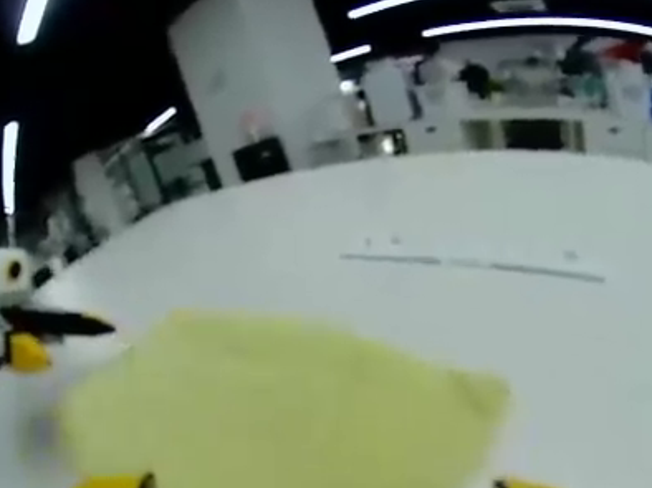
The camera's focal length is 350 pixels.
range to the spot at pixel (316, 37) (m): 3.0
distance the spot at pixel (316, 37) to the spot at pixel (376, 371) (m): 3.6
the spot at pixel (467, 73) distance from lens (m): 5.0
depth to the spot at pixel (207, 330) (m): 0.3
the spot at pixel (227, 459) camera distance (m): 0.2
farther of the spot at pixel (376, 371) and the spot at pixel (469, 60): spot at pixel (469, 60)
